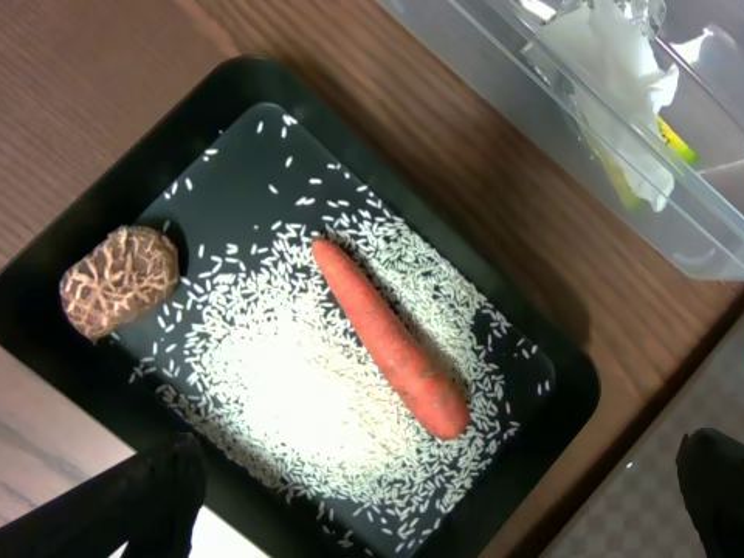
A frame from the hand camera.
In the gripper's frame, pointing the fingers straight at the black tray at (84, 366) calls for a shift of 190 mm to the left and 86 mm down.
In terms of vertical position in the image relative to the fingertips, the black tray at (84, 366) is further up.
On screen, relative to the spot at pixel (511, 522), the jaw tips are higher.
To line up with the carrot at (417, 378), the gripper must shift left.
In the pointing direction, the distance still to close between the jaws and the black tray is 147 mm.
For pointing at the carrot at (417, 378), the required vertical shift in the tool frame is down.
